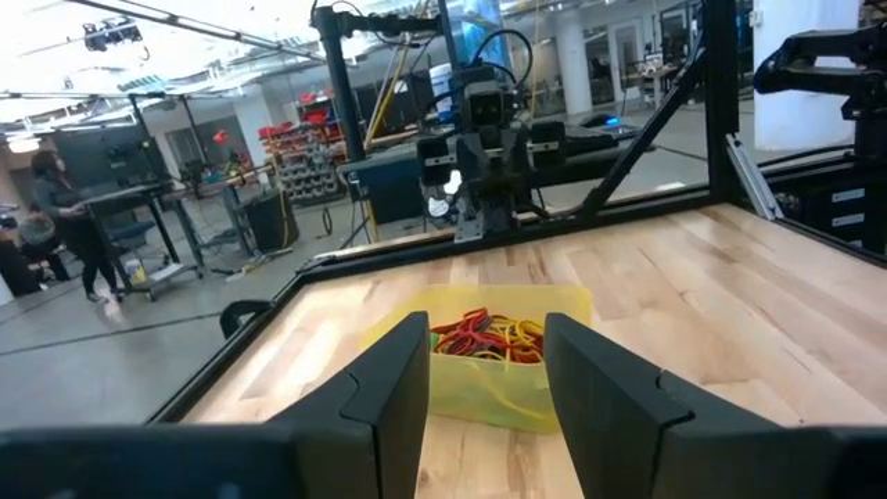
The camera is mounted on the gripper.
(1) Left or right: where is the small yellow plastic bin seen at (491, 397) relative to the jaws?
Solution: right
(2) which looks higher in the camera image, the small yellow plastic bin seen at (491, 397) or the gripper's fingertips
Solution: the gripper's fingertips
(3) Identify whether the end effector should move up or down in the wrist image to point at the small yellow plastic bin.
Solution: down
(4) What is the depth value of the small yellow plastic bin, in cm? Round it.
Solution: 29
